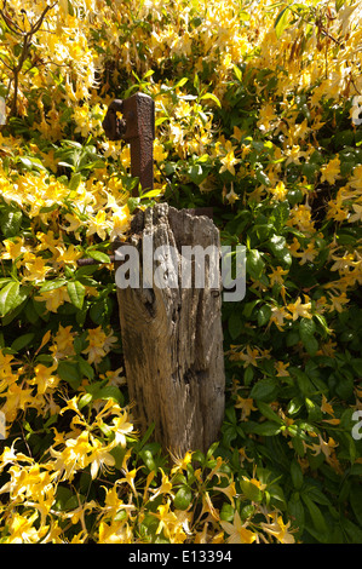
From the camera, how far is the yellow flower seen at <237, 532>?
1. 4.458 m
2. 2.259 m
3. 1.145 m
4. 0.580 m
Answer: 4
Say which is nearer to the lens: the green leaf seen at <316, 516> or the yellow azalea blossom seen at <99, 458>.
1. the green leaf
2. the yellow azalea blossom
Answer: 2
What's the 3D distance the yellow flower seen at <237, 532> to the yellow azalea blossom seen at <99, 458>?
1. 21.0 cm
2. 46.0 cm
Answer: 1
